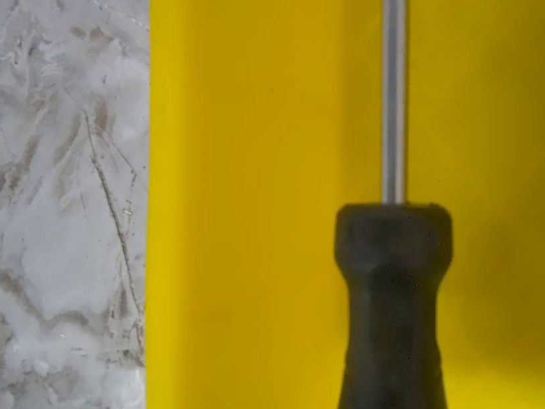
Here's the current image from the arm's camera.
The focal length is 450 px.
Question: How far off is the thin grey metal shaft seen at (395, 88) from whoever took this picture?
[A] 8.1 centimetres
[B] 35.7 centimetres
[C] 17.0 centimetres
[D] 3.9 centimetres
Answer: A

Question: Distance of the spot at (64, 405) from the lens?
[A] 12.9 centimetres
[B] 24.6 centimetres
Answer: B

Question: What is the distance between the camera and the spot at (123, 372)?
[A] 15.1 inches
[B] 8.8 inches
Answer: B

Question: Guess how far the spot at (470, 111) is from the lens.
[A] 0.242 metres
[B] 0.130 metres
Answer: B

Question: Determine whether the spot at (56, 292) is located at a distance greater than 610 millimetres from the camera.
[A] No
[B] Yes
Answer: A

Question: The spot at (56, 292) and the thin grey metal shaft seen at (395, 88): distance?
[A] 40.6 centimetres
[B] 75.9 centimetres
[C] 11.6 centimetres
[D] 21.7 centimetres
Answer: D

